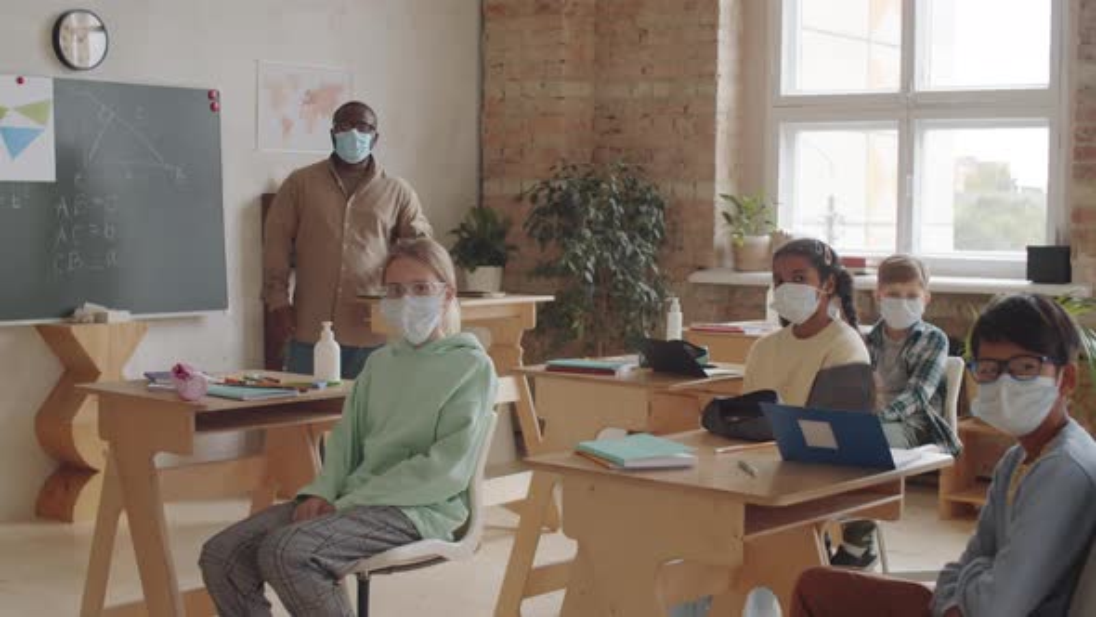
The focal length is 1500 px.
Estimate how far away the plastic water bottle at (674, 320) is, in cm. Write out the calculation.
Opposite edges: (674, 296), (674, 340)
Real size ≈ 15.0 cm
Apparent size = 340 - 296 = 44 px
Depth = focal length · real size / apparent size = 1500 · 15.0 / 44 = 511.4 cm
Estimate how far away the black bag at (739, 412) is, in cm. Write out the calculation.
Opposite edges: (701, 419), (768, 420)
Real size ≈ 15.6 cm
Apparent size = √((768 - 701)² + (420 - 419)²) = 67 px
Depth = focal length · real size / apparent size = 1500 · 15.6 / 67 = 349.3 cm
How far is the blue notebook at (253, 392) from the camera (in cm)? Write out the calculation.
Opposite edges: (207, 391), (294, 396)
Real size ≈ 23.6 cm
Apparent size = √((294 - 207)² + (396 - 391)²) = 87 px
Depth = focal length · real size / apparent size = 1500 · 23.6 / 87 = 406.9 cm
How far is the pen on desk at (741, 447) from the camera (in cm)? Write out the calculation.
Opposite edges: (714, 451), (775, 441)
Real size ≈ 13.4 cm
Apparent size = √((775 - 714)² + (451 - 441)²) = 62 px
Depth = focal length · real size / apparent size = 1500 · 13.4 / 62 = 324.2 cm
